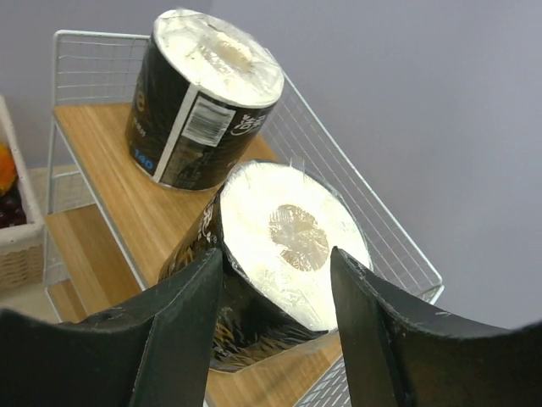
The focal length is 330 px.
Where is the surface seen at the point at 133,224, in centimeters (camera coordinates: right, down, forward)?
(-10.7, 1.2, 24.6)

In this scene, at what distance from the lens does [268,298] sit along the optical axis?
0.143 m

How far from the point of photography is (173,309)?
8.0 cm

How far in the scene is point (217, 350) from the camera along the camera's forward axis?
0.187 metres

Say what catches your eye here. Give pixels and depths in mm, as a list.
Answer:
- shelf [94,144]: 264 mm

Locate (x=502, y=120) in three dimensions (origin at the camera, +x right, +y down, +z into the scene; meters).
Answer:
(0.223, -0.087, 0.326)

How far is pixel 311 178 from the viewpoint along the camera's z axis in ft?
0.654

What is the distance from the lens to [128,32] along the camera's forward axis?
1.746 ft

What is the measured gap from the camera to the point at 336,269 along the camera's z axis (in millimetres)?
129

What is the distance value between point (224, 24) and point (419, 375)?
0.267 m

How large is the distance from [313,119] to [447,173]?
6.67 inches

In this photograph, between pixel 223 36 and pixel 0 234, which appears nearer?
pixel 223 36

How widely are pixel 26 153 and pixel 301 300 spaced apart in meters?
0.696

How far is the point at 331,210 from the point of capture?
0.195 m

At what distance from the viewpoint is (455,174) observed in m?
0.372

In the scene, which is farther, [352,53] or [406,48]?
[352,53]

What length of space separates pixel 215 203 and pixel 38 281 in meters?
0.550

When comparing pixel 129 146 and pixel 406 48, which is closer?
pixel 129 146
